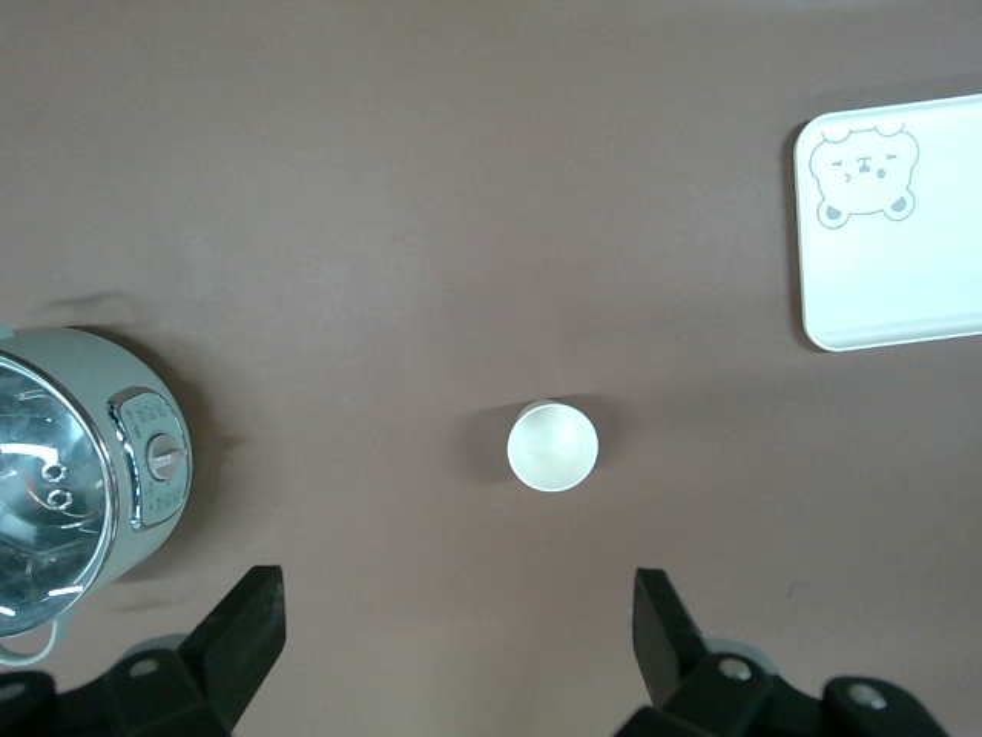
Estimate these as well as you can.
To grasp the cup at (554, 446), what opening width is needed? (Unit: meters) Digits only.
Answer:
0.078
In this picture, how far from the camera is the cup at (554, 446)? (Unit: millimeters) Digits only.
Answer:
536
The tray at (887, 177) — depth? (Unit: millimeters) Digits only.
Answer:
557
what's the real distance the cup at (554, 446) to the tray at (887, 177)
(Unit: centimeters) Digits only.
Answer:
40.5
